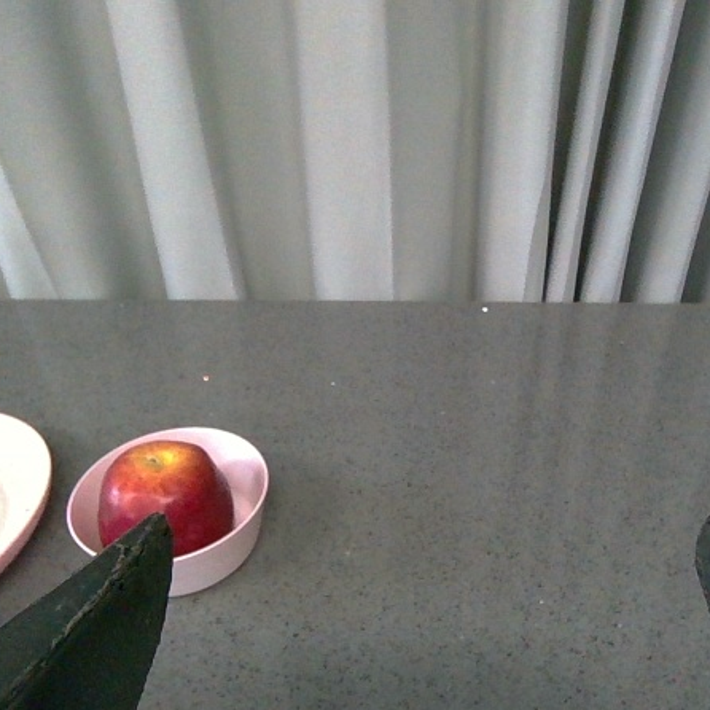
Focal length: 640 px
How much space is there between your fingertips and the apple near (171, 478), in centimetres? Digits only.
29.1
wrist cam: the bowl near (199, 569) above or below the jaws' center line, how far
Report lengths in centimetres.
down 20.1
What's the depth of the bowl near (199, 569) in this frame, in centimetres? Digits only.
36.2
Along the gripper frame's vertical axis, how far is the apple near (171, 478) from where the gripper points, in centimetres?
down 15.4
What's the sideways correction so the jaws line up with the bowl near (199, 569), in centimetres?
left 11.3
